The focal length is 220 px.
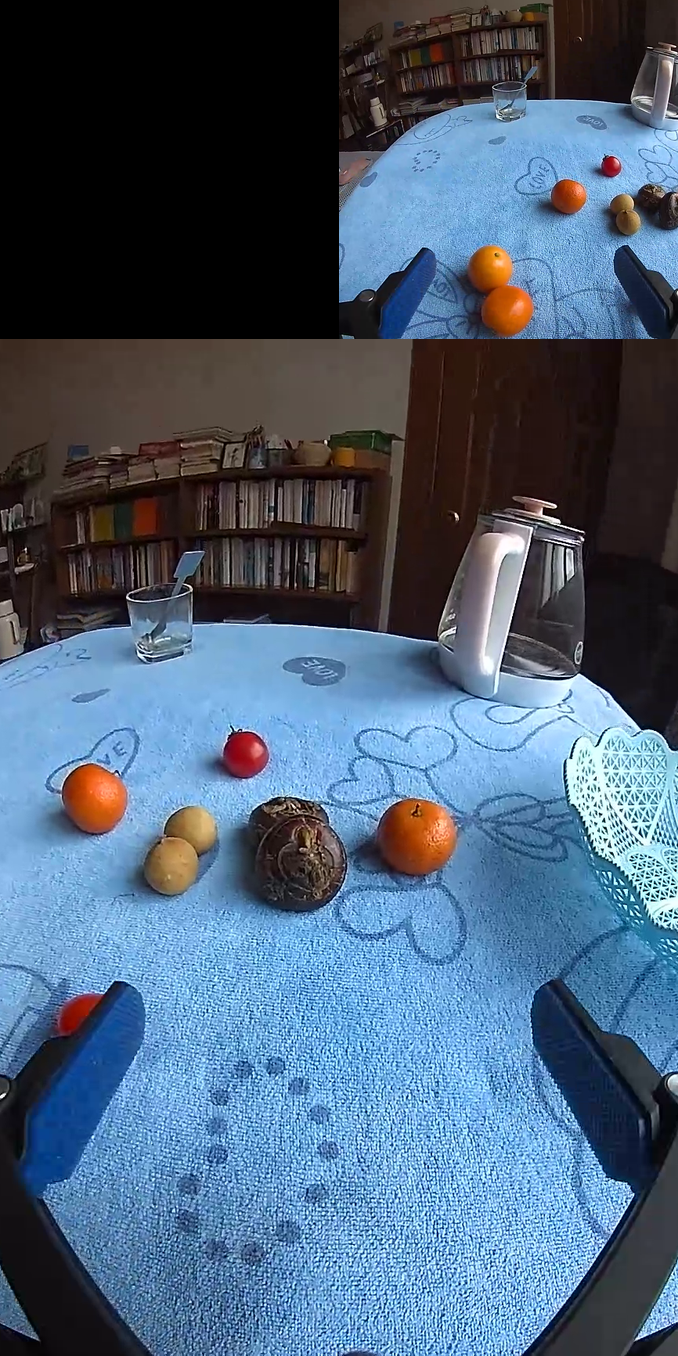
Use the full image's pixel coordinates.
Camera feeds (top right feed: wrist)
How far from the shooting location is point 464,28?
5.343 ft

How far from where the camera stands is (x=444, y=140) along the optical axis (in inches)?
16.07

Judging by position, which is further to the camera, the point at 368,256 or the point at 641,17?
the point at 641,17

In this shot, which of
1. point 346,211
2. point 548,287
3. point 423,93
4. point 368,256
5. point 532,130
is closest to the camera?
point 548,287

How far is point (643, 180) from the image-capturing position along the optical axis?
27.3cm

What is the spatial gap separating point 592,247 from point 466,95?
2.061 m

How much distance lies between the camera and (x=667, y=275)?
0.500 ft

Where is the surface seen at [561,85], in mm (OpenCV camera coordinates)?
(481, -789, 1914)

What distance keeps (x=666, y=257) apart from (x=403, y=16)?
9.051ft

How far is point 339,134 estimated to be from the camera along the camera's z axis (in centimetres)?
251.7

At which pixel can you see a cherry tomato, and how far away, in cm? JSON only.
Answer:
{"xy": [611, 166], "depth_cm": 28.1}

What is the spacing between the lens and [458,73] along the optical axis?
6.258ft

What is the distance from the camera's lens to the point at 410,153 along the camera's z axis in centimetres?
37.3

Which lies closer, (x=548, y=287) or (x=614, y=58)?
(x=548, y=287)

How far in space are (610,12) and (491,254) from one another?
2.099m

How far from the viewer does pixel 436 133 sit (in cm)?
44.2

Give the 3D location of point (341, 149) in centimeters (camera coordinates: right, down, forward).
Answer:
(-205.2, -28.1, 212.6)

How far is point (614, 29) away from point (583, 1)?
1.212ft
